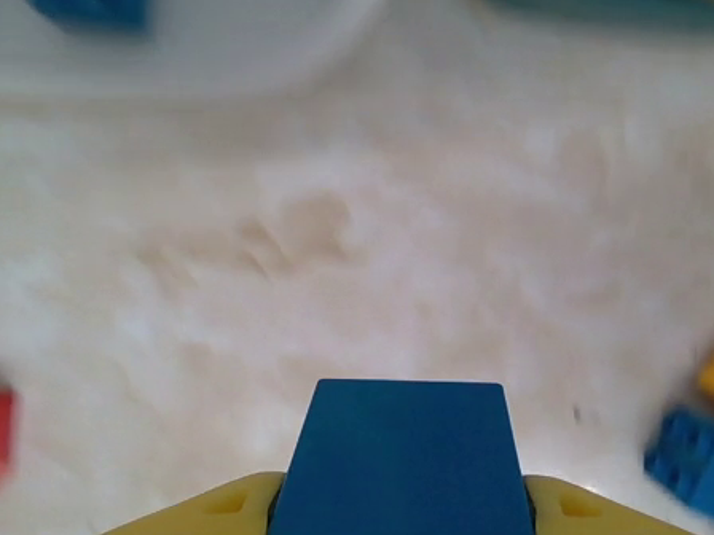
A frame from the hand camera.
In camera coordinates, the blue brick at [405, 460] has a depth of 8.5cm.
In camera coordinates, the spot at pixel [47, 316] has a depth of 22.6cm.
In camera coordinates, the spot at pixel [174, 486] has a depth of 23.3cm.
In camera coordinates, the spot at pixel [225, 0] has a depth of 21.7cm.
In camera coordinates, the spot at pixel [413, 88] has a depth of 22.4cm.
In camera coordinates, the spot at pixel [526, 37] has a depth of 22.4cm.
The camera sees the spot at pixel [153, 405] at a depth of 23.0cm.
